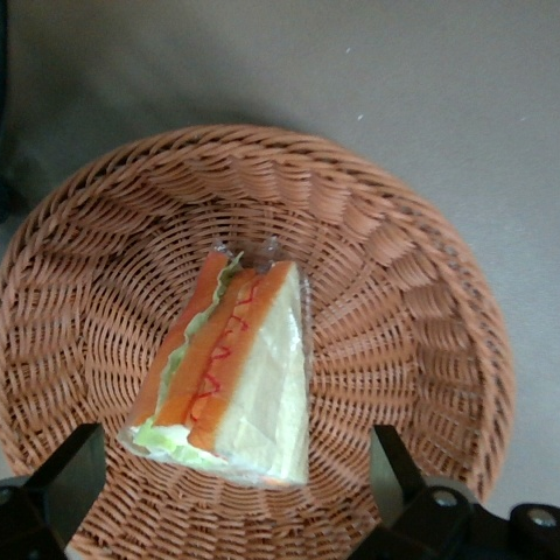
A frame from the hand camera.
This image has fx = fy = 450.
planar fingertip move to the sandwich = left by 8 mm / up by 6 mm
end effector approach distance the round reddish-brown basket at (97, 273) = 126 mm
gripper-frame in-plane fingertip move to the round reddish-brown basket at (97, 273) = left by 98 mm / up by 40 mm
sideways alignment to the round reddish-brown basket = left by 98 mm
